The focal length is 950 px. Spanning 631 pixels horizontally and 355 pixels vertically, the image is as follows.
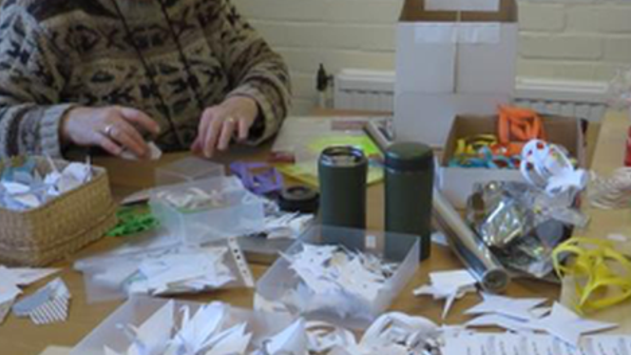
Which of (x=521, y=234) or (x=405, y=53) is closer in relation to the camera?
(x=521, y=234)

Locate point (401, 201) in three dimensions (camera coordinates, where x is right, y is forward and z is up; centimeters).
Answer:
(13, 140, -3)

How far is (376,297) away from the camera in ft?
4.11

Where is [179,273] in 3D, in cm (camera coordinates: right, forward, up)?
(-20, 140, -14)

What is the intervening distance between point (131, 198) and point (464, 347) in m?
0.78

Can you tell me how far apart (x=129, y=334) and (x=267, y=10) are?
203cm

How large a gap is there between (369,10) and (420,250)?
1681 millimetres

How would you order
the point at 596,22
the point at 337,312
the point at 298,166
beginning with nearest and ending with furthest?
1. the point at 337,312
2. the point at 298,166
3. the point at 596,22

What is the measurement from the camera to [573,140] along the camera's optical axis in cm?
174

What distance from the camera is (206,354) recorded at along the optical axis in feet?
3.56

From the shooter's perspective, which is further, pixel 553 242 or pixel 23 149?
pixel 23 149

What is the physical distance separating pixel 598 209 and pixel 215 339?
71 cm

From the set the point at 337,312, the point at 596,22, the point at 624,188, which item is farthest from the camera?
the point at 596,22

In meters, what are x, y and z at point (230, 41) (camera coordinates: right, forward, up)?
(-0.19, 2.19, 0.31)

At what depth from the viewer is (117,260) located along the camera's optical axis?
147 centimetres

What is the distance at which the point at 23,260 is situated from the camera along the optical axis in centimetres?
149

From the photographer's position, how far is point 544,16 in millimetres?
2821

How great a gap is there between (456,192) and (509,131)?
241 millimetres

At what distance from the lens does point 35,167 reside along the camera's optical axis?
1.66 metres

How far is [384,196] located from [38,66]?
0.80 m

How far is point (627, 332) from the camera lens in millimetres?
1159

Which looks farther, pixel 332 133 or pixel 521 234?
pixel 332 133

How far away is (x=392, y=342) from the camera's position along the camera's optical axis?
1158 millimetres
